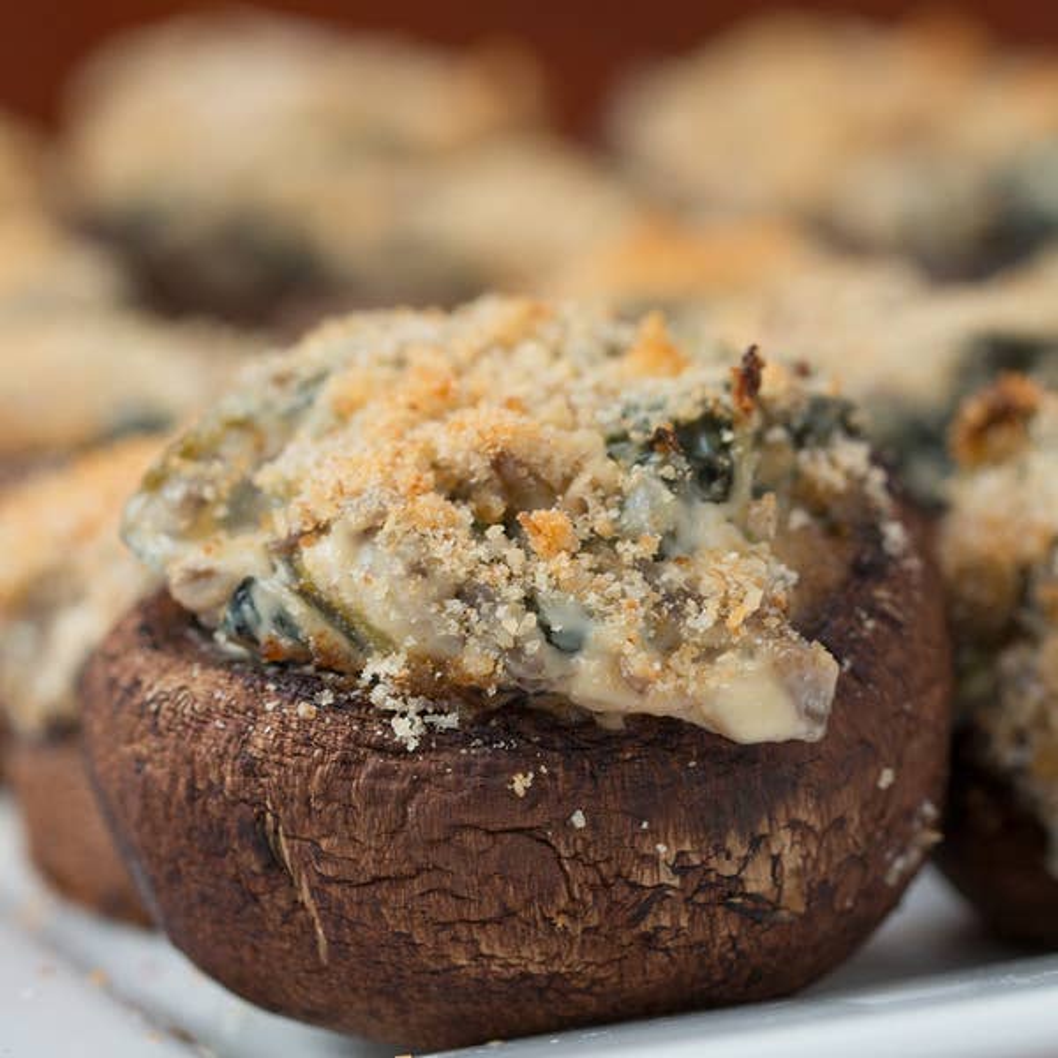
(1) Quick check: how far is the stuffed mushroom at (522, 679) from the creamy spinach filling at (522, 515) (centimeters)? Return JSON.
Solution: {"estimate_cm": 1.0}
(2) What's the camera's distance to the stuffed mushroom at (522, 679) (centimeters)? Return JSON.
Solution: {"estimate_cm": 15.9}
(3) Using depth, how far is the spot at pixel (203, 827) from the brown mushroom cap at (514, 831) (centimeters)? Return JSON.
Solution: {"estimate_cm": 2.0}
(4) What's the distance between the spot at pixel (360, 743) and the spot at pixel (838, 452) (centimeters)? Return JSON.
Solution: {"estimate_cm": 3.8}
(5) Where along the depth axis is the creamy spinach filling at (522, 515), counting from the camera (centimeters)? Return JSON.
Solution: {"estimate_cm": 16.3}
